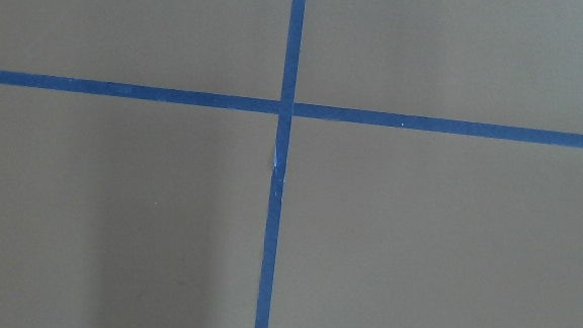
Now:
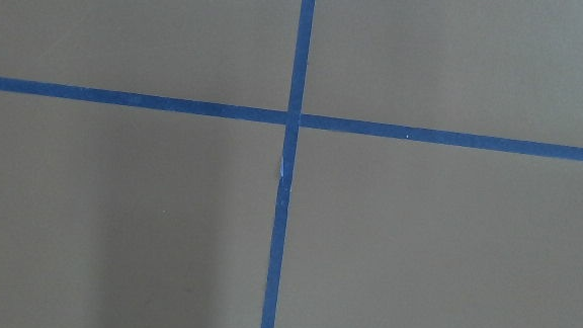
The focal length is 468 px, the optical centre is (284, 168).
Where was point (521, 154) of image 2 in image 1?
[519, 141]
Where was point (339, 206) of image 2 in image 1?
[334, 196]
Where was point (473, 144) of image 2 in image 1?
[469, 132]
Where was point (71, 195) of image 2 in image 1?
[61, 188]
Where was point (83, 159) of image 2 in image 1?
[73, 151]
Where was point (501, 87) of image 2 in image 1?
[498, 74]
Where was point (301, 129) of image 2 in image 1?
[294, 118]
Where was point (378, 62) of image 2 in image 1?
[372, 49]
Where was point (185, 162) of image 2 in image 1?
[177, 153]
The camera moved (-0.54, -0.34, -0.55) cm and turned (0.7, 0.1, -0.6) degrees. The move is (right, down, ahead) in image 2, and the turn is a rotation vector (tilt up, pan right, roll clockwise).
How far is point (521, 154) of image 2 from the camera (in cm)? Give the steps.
Match in image 1: (519, 141)
Lens distortion: small
Corrected for the turn = (519, 141) rotated by (-0.7, -0.1, 0.6) degrees = (518, 149)
Disparity in y = 149 - 154 = -5 px, too small to triangulate
Depth: about 35.5 cm
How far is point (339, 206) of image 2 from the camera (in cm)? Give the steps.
Match in image 1: (334, 196)
Lens distortion: small
Corrected for the turn = (334, 196) rotated by (-0.7, -0.1, 0.6) degrees = (333, 202)
Disparity in x = 333 - 339 = -6 px, too small to triangulate
Depth: about 35.3 cm
